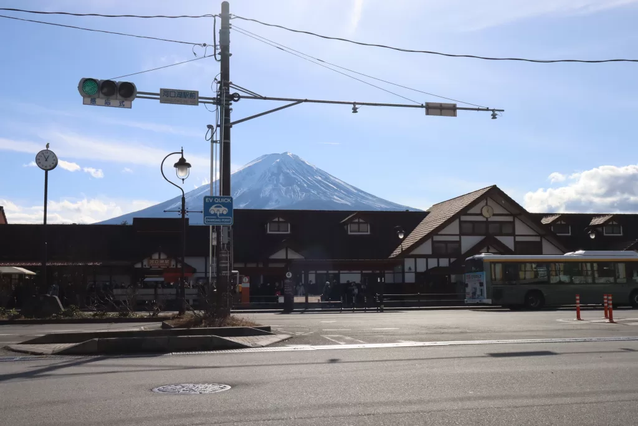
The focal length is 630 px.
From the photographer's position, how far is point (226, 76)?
1744cm

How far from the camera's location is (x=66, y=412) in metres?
6.82

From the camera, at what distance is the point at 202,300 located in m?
16.9

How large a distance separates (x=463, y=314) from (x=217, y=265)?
46.1 feet

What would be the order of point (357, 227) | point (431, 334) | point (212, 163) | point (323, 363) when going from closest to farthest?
point (323, 363)
point (431, 334)
point (212, 163)
point (357, 227)

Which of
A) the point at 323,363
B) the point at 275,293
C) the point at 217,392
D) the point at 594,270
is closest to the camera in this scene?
the point at 217,392

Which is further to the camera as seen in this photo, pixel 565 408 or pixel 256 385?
pixel 256 385

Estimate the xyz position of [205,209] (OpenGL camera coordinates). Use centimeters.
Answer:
(-299, 10, -1670)

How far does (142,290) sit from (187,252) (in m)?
4.96

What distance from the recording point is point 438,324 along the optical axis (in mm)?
19781

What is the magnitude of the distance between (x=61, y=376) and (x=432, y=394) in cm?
546

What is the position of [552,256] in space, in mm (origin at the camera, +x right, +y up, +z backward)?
(12667, -2334, -34438)

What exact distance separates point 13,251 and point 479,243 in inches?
1268

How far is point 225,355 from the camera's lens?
12148mm

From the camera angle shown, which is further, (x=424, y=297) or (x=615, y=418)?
(x=424, y=297)

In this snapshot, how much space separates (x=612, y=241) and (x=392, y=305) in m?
25.5

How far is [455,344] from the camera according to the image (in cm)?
1377

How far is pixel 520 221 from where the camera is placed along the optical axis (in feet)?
155

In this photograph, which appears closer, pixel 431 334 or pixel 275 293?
pixel 431 334

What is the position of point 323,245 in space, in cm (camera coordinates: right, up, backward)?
(34, -237, -4631)

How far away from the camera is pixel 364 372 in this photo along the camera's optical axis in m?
9.68

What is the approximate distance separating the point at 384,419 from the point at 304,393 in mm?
1660

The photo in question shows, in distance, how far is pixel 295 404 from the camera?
7.20 meters
